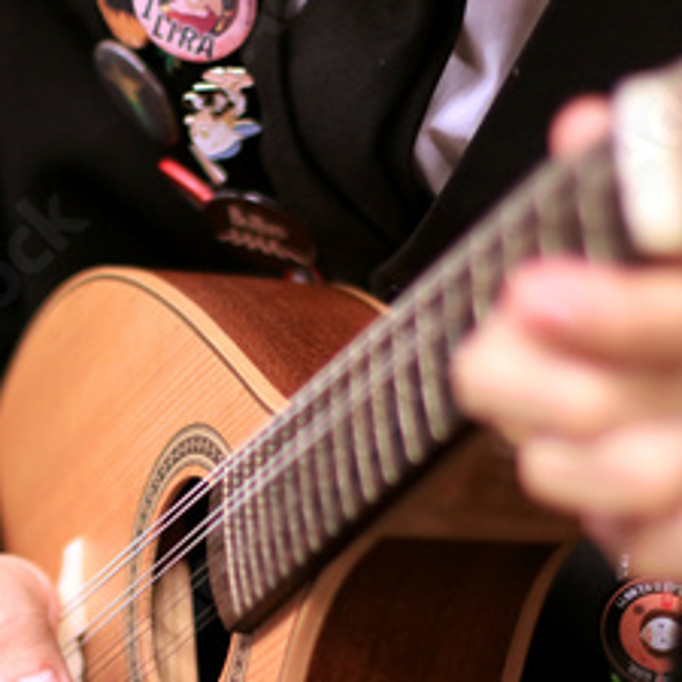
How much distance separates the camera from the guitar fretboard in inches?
I'd estimate 16.2 in.

